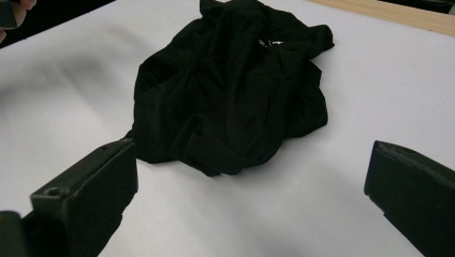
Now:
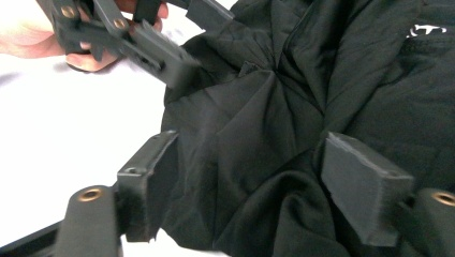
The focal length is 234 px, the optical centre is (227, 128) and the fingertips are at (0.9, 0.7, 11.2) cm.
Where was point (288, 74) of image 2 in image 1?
[200, 71]
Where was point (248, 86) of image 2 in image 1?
[176, 79]
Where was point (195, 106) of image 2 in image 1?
[152, 94]
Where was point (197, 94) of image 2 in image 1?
[153, 88]
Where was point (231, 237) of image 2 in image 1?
[174, 150]
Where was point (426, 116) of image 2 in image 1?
[263, 80]
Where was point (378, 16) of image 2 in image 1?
[241, 35]
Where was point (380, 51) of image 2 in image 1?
[244, 50]
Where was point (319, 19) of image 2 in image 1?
[213, 41]
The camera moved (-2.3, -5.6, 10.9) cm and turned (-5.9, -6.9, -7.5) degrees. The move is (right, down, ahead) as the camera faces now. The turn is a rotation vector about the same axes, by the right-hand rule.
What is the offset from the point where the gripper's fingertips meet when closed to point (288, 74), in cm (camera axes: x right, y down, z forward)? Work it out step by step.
In image 1: (200, 71)
Lens distortion: small
Without the rotation = (200, 71) rotated by (5.9, 6.9, 7.5) degrees = (237, 44)
Shift in x = 237 - 288 = -51 px
Pixels from centre = 237 - 227 = 10 px
Depth = (focal length * move right - pixels from centre * move ahead) / shift = (234 * (-2.3) - 10 * 10.9) / (-51) = (-538.2 - 109) / (-51) = -647.2 / (-51) = 12.7 cm
Right of the camera = (x - centre x) * depth / focal length = (288 - 227) * 12.7 / 234 = 3.3 cm
Down from the camera = (y - centre y) * depth / focal length = (74 - 128) * 12.7 / 234 = -2.9 cm
From the fingertips = (right, down, depth) - fingertips = (3.3, -2.9, 12.7) - (0.9, 0.7, 11.2) = (2.4, -3.6, 1.5) cm
Would closing now pinch that exact spot? no
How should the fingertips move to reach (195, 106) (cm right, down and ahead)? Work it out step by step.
In image 1: (152, 94)
Lens distortion: small
Without the rotation = (152, 94) rotated by (5.9, 6.9, 7.5) degrees = (187, 63)
Shift in y = 63 - 106 = -43 px
Pixels from centre = 63 - 128 = -65 px
Depth = (focal length * move down - pixels from centre * move ahead) / shift = (234 * (-5.6) - (-65) * 10.9) / (-43) = (-1310.4 - (-708.5)) / (-43) = -601.9 / (-43) = 14.0 cm
Right of the camera = (x - centre x) * depth / focal length = (195 - 227) * 14.0 / 234 = -1.9 cm
Down from the camera = (y - centre y) * depth / focal length = (106 - 128) * 14.0 / 234 = -1.3 cm
From the fingertips = (right, down, depth) - fingertips = (-1.9, -1.3, 14.0) - (0.9, 0.7, 11.2) = (-2.8, -2.0, 2.8) cm
Would closing now pinch that exact spot? no
